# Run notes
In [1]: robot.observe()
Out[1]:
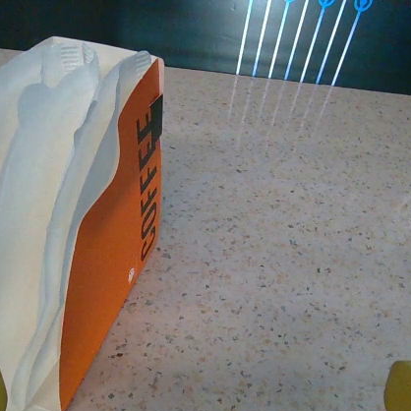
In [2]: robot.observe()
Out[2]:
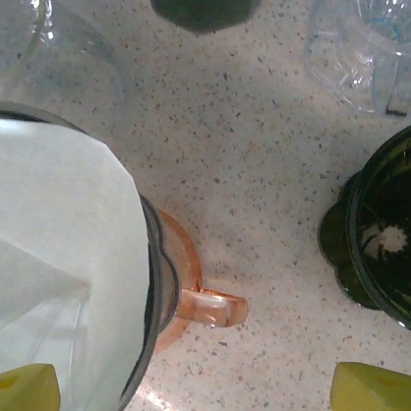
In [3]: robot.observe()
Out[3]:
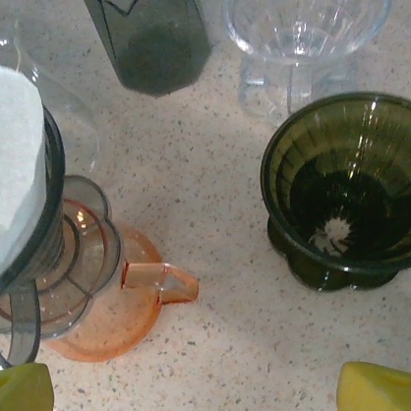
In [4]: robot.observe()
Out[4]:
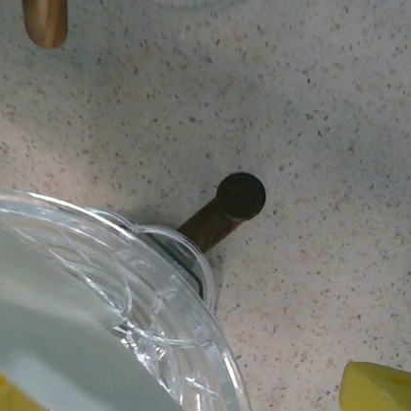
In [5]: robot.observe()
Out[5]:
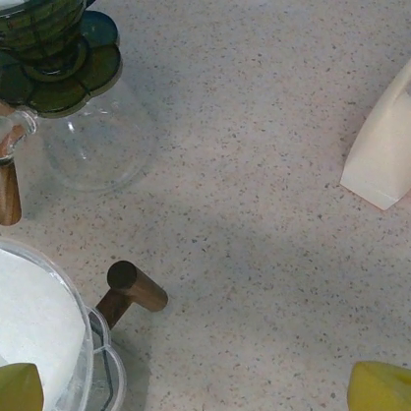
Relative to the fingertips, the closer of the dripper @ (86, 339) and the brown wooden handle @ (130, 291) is the dripper.
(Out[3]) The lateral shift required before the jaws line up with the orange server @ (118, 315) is 5.2 cm left.
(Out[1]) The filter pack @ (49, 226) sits 6.8 cm from the gripper's fingertips.
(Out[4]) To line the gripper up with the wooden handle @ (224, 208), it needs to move 1.2 cm right.
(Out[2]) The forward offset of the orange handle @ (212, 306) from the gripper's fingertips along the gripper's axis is 8.5 cm.
